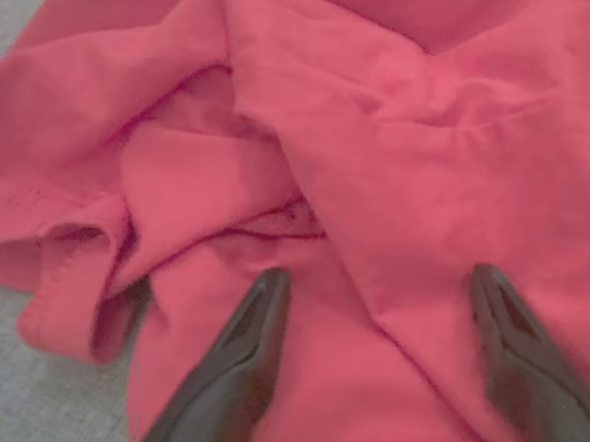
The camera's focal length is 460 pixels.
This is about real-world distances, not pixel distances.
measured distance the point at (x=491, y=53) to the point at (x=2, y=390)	14.0 cm
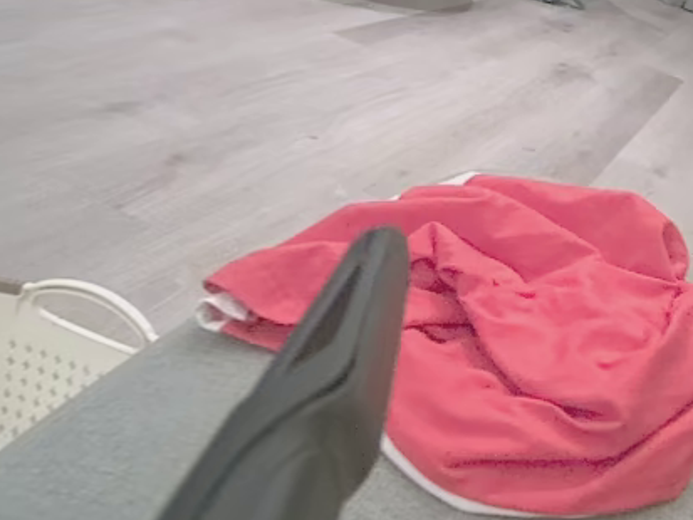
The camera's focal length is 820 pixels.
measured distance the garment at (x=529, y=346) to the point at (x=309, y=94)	128.8 cm
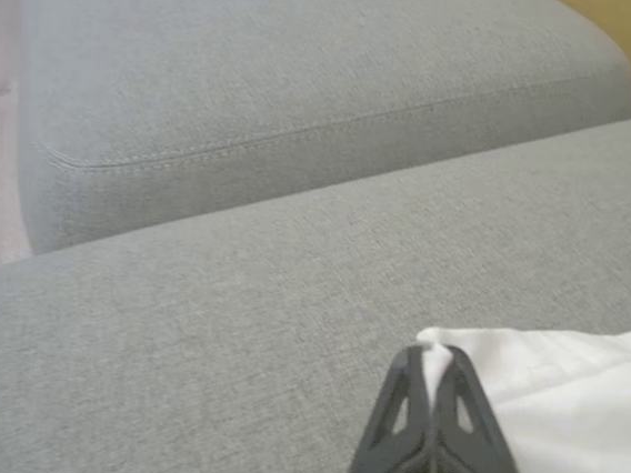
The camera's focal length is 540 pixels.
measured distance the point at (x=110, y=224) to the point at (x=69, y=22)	24.7 cm
